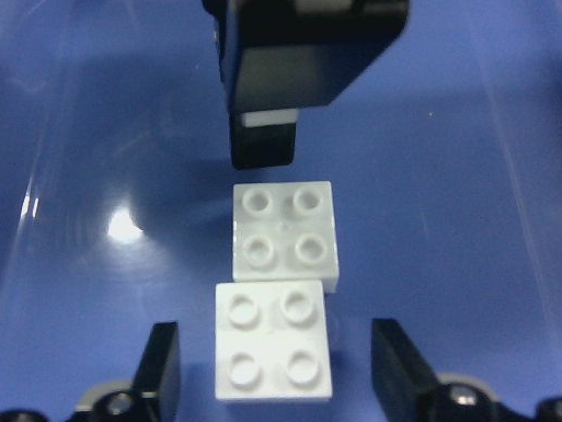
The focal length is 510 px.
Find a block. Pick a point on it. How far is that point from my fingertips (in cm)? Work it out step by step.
Where the fingertips would meet: at (274, 346), depth: about 16.0 cm
Block: at (272, 350), depth: about 14.4 cm
Ahead = object depth - fingertip depth = 14.4 - 16.0 = -1.6 cm
Right of the fingertips: about -0.2 cm
Down from the fingertips: about -0.5 cm
Straight-line distance = sqrt(ahead^2 + right^2 + down^2) = sqrt((-1.6)^2 + (-0.2)^2 + (-0.5)^2) = 1.7 cm
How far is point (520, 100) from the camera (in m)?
0.20
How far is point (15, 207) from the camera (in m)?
0.19
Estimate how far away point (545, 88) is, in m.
0.20
